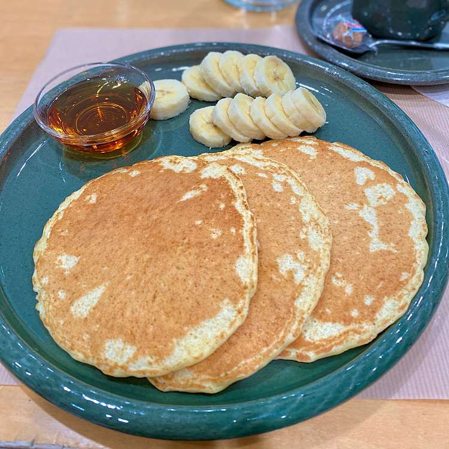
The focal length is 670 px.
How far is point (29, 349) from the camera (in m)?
0.350
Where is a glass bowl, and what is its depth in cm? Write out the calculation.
Position in the image: (96, 106)
Edge pixels: (35, 117), (154, 96)
Size in pixels = sqrt((154 - 35)^2 + (117 - 96)^2) = 121 px
Actual size ≈ 8.4 cm
Distance = focal length * actual size / size in pixels = 670 * 8.4 / 121 = 46.5 cm
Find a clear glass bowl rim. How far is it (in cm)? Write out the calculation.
Position in the image: (100, 135)
Edge pixels: (35, 120), (155, 92)
Size in pixels = sqrt((155 - 35)^2 + (120 - 92)^2) = 123 px
Actual size ≈ 7.9 cm
Distance = focal length * actual size / size in pixels = 670 * 7.9 / 123 = 43.0 cm
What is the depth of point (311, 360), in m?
0.345
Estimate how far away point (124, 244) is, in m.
0.368
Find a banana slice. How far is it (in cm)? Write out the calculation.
Position in the image: (243, 116)
Edge pixels: (234, 96), (257, 139)
Size in pixels = sqrt((257 - 234)^2 + (139 - 96)^2) = 49 px
Actual size ≈ 3.1 cm
Distance = focal length * actual size / size in pixels = 670 * 3.1 / 49 = 42.4 cm
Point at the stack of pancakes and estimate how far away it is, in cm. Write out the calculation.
Position in the image: (230, 262)
Edge pixels: (39, 292), (425, 229)
Size in pixels = sqrt((425 - 39)^2 + (292 - 229)^2) = 391 px
Actual size ≈ 21.3 cm
Distance = focal length * actual size / size in pixels = 670 * 21.3 / 391 = 36.5 cm
